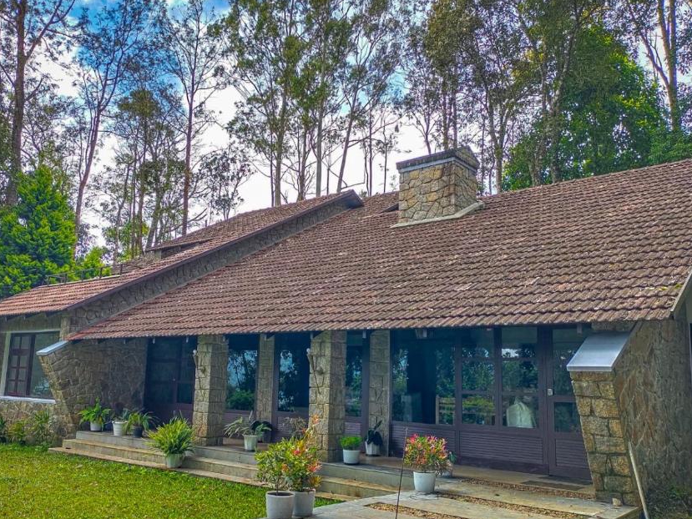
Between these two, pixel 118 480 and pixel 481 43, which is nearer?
pixel 118 480

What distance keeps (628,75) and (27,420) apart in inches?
969

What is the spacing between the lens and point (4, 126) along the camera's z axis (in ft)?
87.1

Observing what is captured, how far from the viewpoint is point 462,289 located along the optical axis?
9699 mm

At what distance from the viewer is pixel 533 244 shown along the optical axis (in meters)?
10.7

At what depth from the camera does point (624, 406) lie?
7.44 meters

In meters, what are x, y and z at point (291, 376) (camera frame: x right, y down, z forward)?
(-1.14, 2.46, 12.99)

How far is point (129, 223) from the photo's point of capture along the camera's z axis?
37.4 metres

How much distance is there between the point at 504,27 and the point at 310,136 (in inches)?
388

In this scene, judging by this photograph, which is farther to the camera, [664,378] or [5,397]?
[5,397]

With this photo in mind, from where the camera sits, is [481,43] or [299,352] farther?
[481,43]

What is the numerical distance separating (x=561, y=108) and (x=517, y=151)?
91.0 inches

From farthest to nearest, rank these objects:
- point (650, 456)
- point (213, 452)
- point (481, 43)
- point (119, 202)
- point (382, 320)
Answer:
point (119, 202) > point (481, 43) > point (213, 452) > point (382, 320) > point (650, 456)

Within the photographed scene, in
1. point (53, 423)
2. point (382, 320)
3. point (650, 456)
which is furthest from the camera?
point (53, 423)

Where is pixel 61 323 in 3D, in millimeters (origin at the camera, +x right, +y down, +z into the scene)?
(-6880, 1543, 14682)

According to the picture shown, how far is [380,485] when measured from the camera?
891 cm

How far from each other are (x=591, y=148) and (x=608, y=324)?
18.9 m

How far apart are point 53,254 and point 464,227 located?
18832mm

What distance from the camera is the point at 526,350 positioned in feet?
32.1

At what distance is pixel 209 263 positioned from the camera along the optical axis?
1642cm

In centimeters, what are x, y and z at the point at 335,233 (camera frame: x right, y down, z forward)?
(-26, -67, 1593)

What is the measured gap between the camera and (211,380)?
461 inches

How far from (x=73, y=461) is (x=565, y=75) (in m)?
21.7
